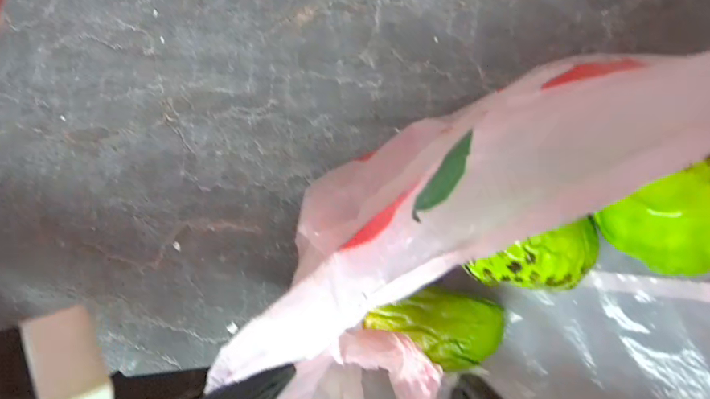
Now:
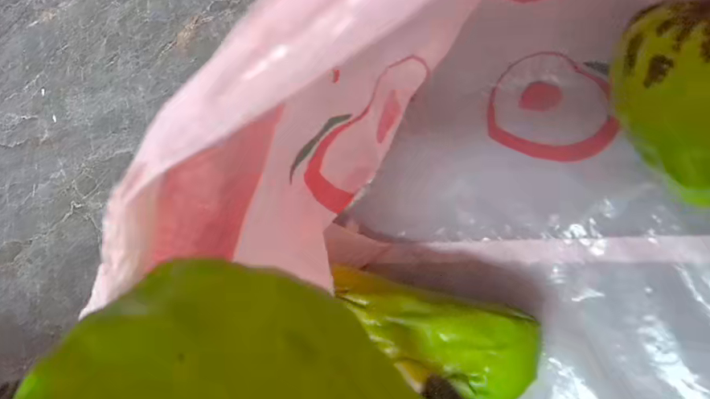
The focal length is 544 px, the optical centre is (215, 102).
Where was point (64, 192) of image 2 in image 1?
[159, 104]
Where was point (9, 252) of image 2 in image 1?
[94, 134]
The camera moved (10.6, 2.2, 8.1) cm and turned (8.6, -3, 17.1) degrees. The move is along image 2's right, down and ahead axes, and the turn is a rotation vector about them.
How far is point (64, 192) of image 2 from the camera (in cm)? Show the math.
Same point in image 1: (159, 104)
Lens distortion: small
Without the rotation = (159, 104) rotated by (-8.6, 3, -17.1) degrees = (202, 197)
Parallax in x = 202 - 64 = 138 px
Pixels from centre = 202 - 215 = -13 px
Depth = (focal length * move right - pixels from centre * move ahead) / parallax = (544 * 10.6 - (-13) * 8.1) / 138 = (5766.4 - (-105.3)) / 138 = 5871.7 / 138 = 42.5 cm
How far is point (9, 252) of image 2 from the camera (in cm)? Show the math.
Same point in image 1: (94, 134)
Lens distortion: small, but non-square pixels can throw off triangulation
Estimated depth ≈ 45.4 cm
